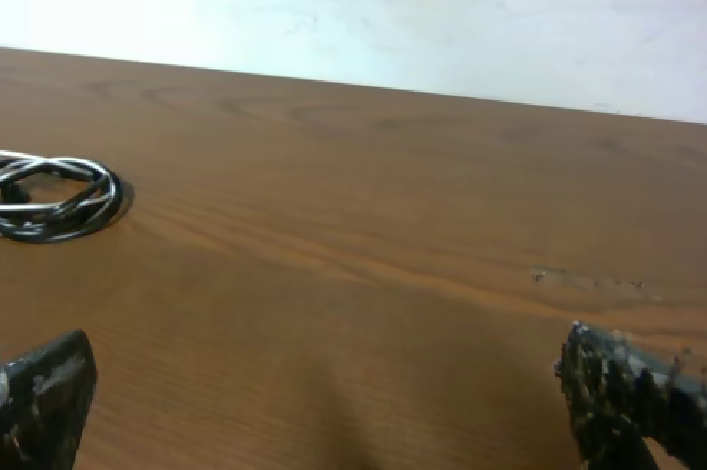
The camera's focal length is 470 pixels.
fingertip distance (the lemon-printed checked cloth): Not in this picture
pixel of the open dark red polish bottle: Can't see any open dark red polish bottle
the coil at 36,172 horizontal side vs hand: Left
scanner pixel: Not in the image
